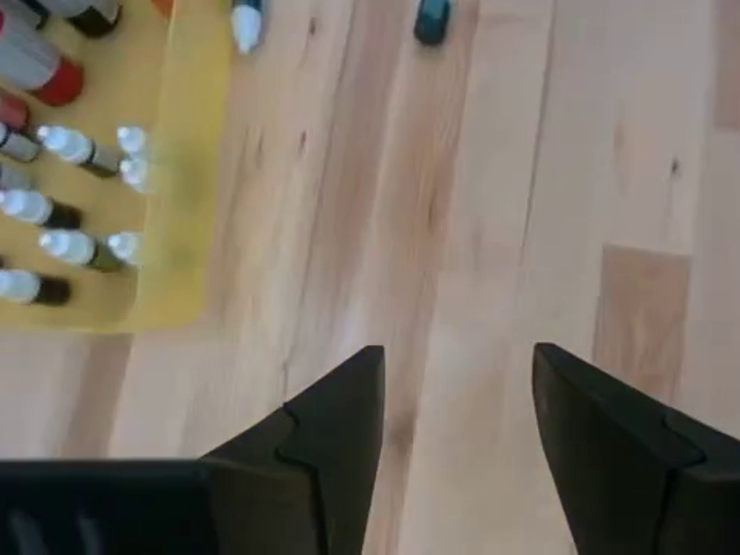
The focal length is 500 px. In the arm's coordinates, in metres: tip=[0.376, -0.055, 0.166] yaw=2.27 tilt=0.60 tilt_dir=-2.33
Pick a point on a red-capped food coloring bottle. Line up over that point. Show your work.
Red-capped food coloring bottle: at (31, 74)
Where the gripper would land: (460, 391)
Error right in the image ≈ -0.249 m
Error up in the image ≈ 0.183 m
Image right, in the arm's axes = (cos(yaw), sin(yaw)) = (cos(2.27), sin(2.27)) = (-0.644, 0.765)
Image up, in the arm's axes = (-sin(yaw), cos(yaw)) = (-0.765, -0.644)
Move = error right * image right + error up * image up = -0.249 * (-0.644, 0.765) + 0.183 * (-0.765, -0.644) = (0.020, -0.308) m
Goal = tip + move = (0.376, -0.055) + (0.020, -0.308) = (0.396, -0.363) m
Length of the move = sqrt(0.020^2 + (-0.308)^2) = 0.309 m
Lined up already (within 0.02 m)? 0.309 >= 0.02, so no
